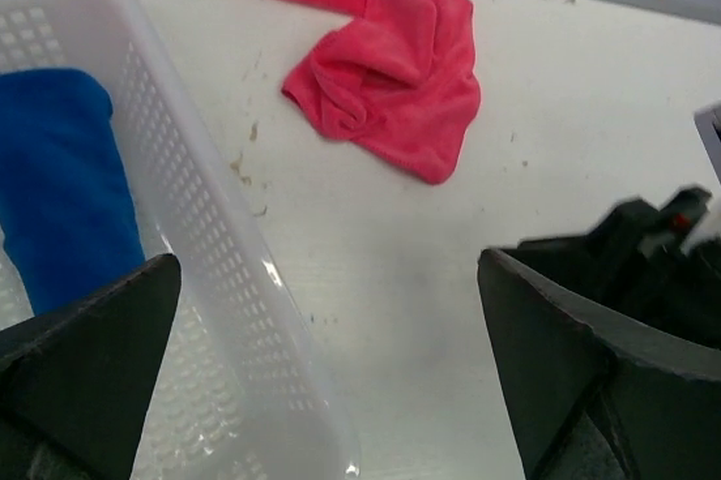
Prompt: How much more must the gripper move forward for its fingers to be level with the royal blue soft cloth towel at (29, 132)? Use meters.
Response: 0.133

Prompt: Does the royal blue soft cloth towel sit on the left-hand side of the gripper in this picture? Return a boolean.
Response: True

